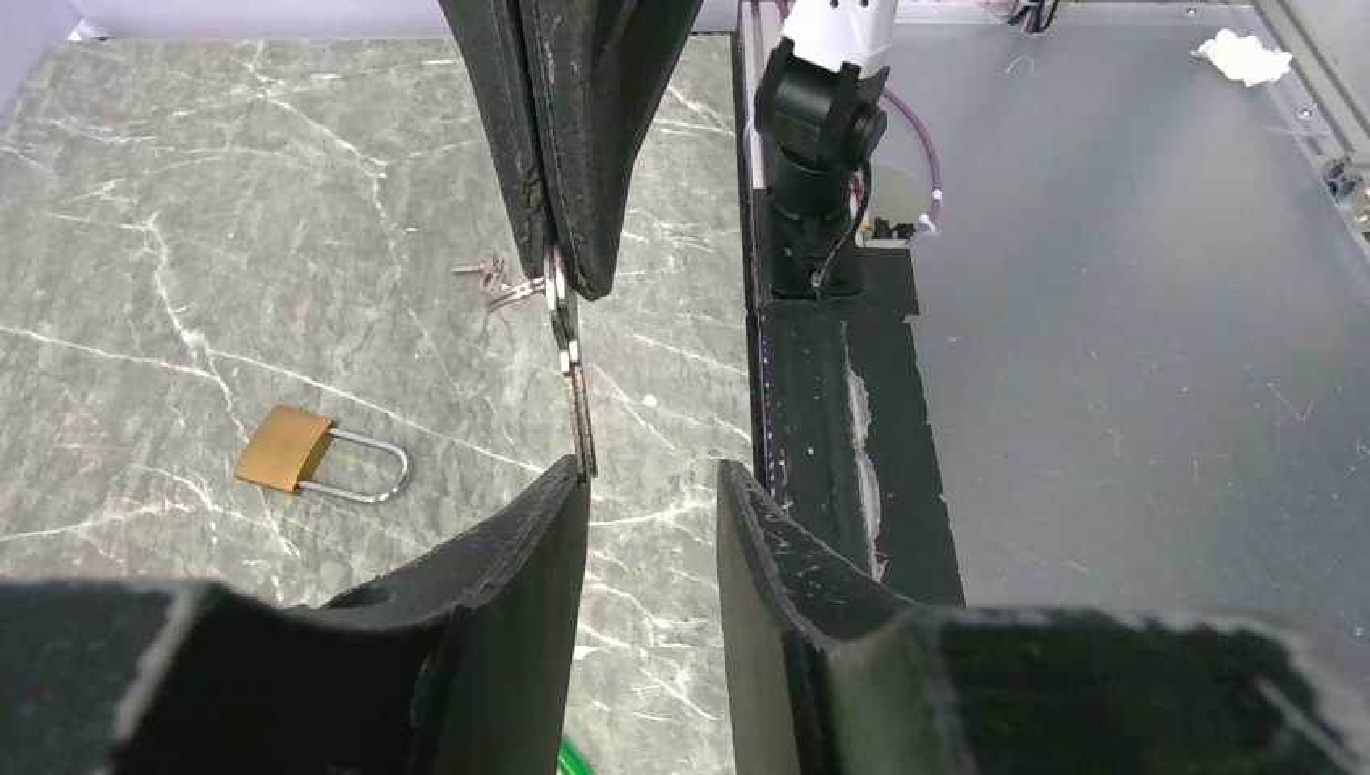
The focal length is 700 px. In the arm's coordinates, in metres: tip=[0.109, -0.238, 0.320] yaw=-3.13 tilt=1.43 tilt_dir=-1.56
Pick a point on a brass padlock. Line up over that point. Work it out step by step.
Brass padlock: pixel (288, 444)
Where the gripper would land: (687, 686)
Offset right in the picture ≈ -0.275 m
Offset up in the picture ≈ 0.149 m
Picture right, in the arm's axes = (cos(yaw), sin(yaw)) = (cos(-3.13), sin(-3.13)) = (-1.000, -0.012)
Picture up, in the arm's axes = (-sin(yaw), cos(yaw)) = (0.012, -1.000)
Move = offset right * picture right + offset up * picture up = -0.275 * (-1.000, -0.012) + 0.149 * (0.012, -1.000) = (0.277, -0.146) m
Target = tip + move = (0.109, -0.238) + (0.277, -0.146) = (0.386, -0.384) m
Distance to move = sqrt(0.277^2 + (-0.146)^2) = 0.313 m
Already lined up (within 0.02 m)? 0.313 >= 0.02, so no
